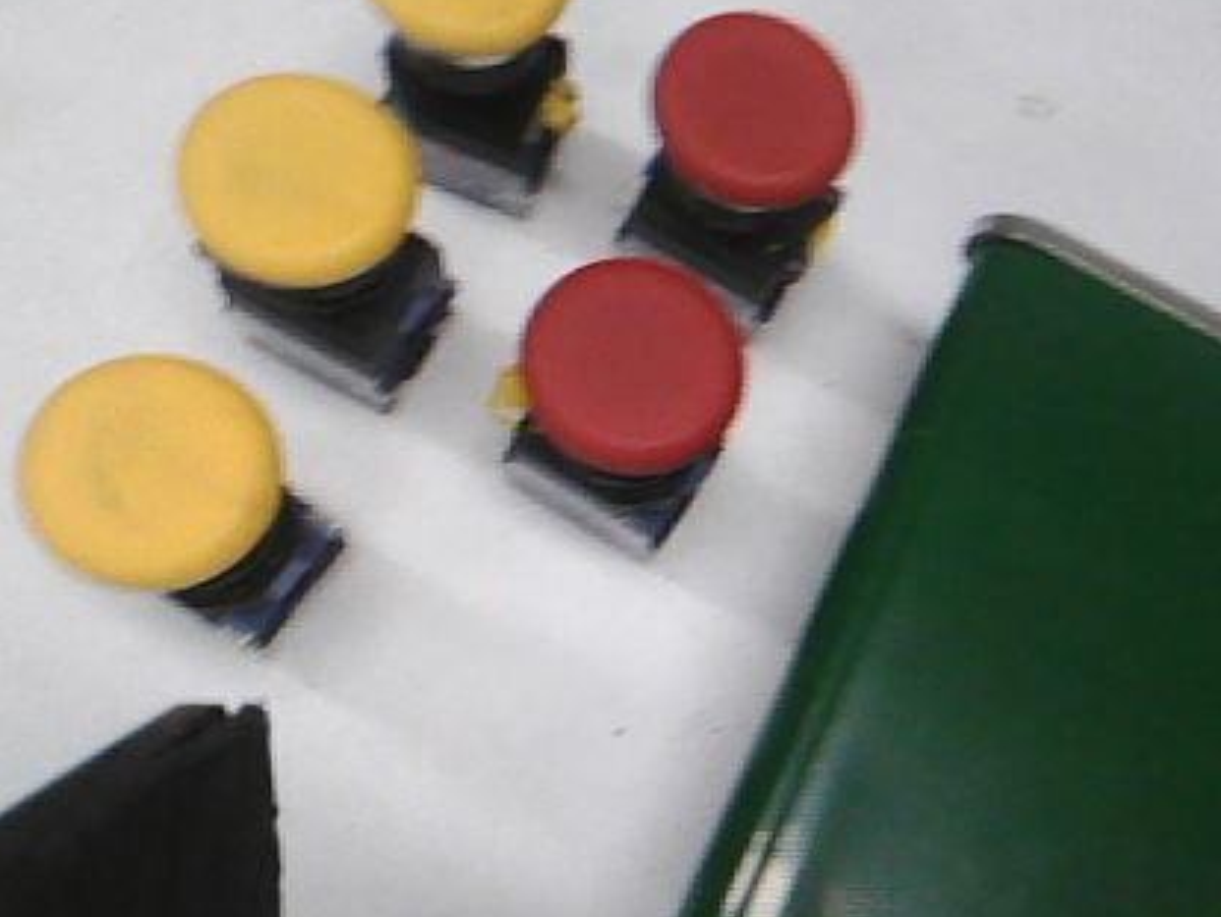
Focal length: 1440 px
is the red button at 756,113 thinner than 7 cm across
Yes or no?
Yes
